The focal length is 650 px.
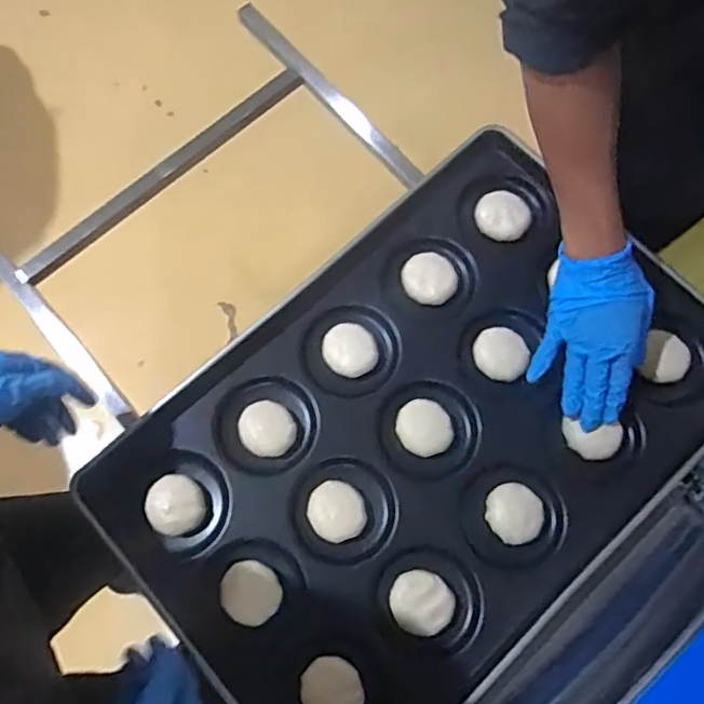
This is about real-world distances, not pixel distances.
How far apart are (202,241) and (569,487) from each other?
0.994 m

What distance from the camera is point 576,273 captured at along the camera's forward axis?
1.927 feet

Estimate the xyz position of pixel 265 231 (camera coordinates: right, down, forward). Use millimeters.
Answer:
(-186, -257, 1382)

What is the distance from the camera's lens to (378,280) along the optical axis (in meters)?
0.700

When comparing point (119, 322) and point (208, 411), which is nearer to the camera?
point (208, 411)

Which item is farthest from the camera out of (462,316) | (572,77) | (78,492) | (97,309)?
(97,309)

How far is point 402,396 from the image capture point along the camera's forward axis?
666 millimetres

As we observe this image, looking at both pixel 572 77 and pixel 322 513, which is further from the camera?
pixel 322 513

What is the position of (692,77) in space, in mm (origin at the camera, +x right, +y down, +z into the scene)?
(301, -243, 572)

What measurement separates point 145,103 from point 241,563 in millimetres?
1333

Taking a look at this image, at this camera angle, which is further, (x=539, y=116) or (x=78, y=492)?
(x=78, y=492)

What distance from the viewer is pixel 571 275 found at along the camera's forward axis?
59.0cm

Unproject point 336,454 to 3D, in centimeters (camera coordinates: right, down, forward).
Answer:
(-1.6, 10.3, 65.3)

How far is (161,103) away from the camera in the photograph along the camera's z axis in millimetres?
1587

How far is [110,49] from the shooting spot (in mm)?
1600

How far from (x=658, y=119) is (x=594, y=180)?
141mm

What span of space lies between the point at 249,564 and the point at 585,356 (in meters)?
0.376

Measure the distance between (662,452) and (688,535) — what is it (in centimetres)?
14.3

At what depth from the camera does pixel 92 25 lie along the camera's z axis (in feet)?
5.307

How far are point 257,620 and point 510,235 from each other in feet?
1.539

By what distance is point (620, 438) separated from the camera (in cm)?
64.3

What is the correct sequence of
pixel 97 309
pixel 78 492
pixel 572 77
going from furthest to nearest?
pixel 97 309, pixel 78 492, pixel 572 77

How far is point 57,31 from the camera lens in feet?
5.461
